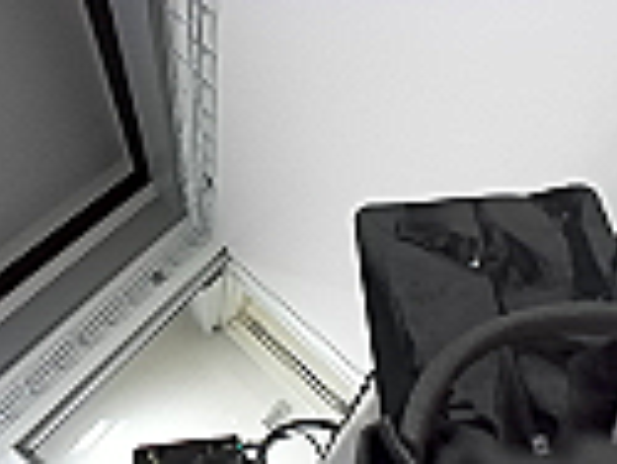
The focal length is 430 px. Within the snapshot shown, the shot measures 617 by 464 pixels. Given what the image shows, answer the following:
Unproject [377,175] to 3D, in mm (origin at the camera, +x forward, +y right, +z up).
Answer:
(779, 126, 103)

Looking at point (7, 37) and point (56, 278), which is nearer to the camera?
point (7, 37)

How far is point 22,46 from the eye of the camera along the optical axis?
1.11m

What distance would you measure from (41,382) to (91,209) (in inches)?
24.05

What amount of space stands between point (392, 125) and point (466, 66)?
0.17m

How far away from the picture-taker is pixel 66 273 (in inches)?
59.57

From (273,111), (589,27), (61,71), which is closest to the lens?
(589,27)

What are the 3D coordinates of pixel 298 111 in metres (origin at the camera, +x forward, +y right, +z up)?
(0.815, -0.018, 0.227)

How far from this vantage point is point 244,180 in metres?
1.18

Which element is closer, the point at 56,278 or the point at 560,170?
the point at 560,170

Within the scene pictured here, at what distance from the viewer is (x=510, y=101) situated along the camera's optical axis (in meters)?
0.49

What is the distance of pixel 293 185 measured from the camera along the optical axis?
1.02 m

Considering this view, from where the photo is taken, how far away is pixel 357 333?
4.467 feet

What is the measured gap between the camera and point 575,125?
0.46m

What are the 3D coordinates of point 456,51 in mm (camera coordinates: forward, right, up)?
(500, 175, 213)

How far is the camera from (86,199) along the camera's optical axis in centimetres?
163.2

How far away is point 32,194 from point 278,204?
891 millimetres

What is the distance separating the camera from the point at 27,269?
1534 mm

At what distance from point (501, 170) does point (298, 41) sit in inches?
14.71

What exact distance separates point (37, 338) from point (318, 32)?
134.8 centimetres

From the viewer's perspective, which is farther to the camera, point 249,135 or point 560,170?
point 249,135

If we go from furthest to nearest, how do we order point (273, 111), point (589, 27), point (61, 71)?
1. point (61, 71)
2. point (273, 111)
3. point (589, 27)

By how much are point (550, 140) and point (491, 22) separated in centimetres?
15.2
